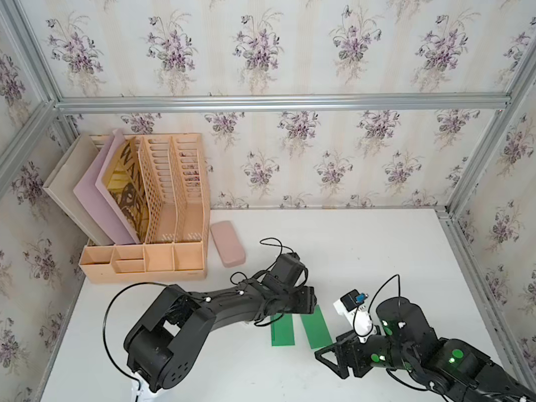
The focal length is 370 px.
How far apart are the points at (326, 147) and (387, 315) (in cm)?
66.7
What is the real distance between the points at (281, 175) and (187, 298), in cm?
70.9
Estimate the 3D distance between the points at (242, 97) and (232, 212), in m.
0.398
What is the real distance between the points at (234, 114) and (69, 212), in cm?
50.7
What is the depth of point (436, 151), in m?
1.124
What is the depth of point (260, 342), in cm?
92.9
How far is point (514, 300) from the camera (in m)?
1.005
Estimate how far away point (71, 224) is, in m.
0.955
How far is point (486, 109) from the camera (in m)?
1.021
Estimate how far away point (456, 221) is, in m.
1.275
